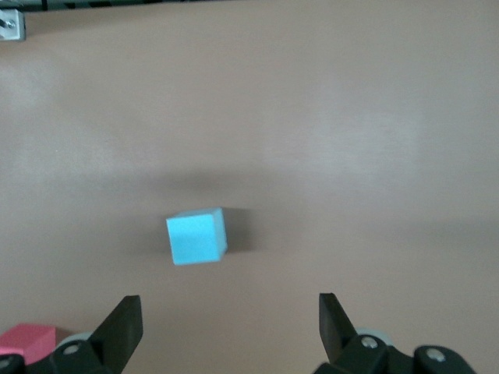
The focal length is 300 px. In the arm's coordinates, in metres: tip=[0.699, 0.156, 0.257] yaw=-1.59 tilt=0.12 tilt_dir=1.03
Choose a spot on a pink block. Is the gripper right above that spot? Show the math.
Pink block: at (30, 340)
Going straight down, the gripper lands at: (261, 219)
Error right in the image ≈ -0.328 m
Error up in the image ≈ -0.169 m
Image right, in the arm's axes = (cos(yaw), sin(yaw)) = (cos(-1.59), sin(-1.59)) = (-0.019, -1.000)
Image up, in the arm's axes = (-sin(yaw), cos(yaw)) = (1.000, -0.019)
Move = error right * image right + error up * image up = -0.328 * (-0.019, -1.000) + (-0.169) * (1.000, -0.019) = (-0.163, 0.331) m
Goal = tip + move = (0.699, 0.156) + (-0.163, 0.331) = (0.536, 0.487) m
Length of the move = sqrt((-0.163)^2 + 0.331^2) = 0.369 m
Lined up (within 0.02 m)? 0.369 >= 0.02, so no
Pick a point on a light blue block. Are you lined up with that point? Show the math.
Light blue block: at (196, 231)
Going straight down, the gripper lands at: (261, 219)
Error right in the image ≈ -0.076 m
Error up in the image ≈ -0.005 m
Image right, in the arm's axes = (cos(yaw), sin(yaw)) = (cos(-1.59), sin(-1.59)) = (-0.019, -1.000)
Image up, in the arm's axes = (-sin(yaw), cos(yaw)) = (1.000, -0.019)
Move = error right * image right + error up * image up = -0.076 * (-0.019, -1.000) + (-0.005) * (1.000, -0.019) = (-0.004, 0.076) m
Goal = tip + move = (0.699, 0.156) + (-0.004, 0.076) = (0.695, 0.232) m
Length of the move = sqrt((-0.004)^2 + 0.076^2) = 0.076 m
Lined up (within 0.02 m)? 0.076 >= 0.02, so no
